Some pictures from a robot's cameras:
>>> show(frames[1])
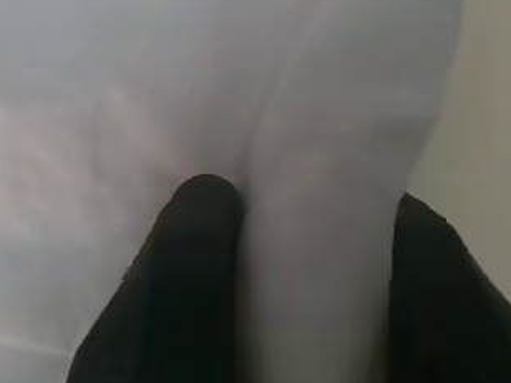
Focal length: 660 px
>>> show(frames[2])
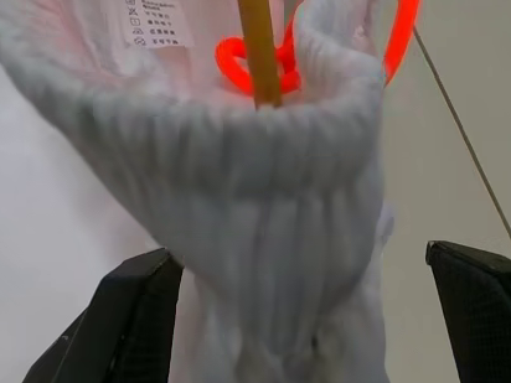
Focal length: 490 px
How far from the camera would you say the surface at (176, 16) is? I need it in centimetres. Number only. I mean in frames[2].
13.8
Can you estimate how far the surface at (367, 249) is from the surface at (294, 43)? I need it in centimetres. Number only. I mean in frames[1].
3.0
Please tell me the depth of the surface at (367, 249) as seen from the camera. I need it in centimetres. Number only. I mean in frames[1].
7.0
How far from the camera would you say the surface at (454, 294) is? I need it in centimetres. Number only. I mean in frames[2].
8.8
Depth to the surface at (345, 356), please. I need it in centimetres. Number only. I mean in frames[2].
7.9
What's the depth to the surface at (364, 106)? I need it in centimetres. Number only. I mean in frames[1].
7.8
